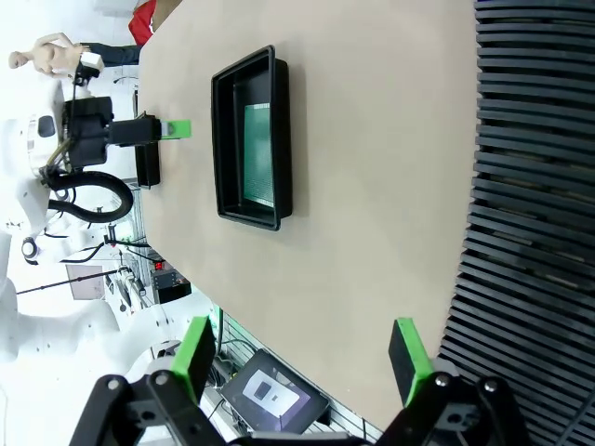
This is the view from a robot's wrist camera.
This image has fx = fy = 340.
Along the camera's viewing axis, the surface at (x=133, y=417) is 9 centimeters out.
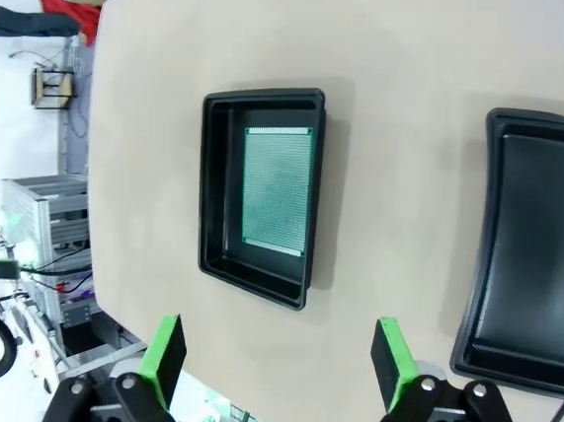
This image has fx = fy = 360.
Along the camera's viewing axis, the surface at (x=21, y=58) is 219 centimeters out.
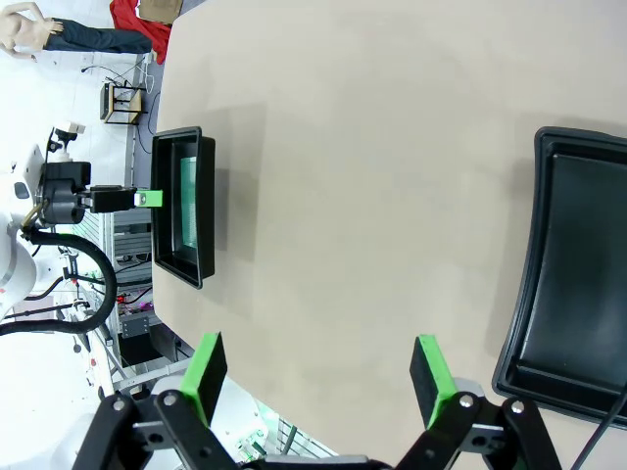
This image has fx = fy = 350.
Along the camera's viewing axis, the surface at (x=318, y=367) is 38 centimeters out.
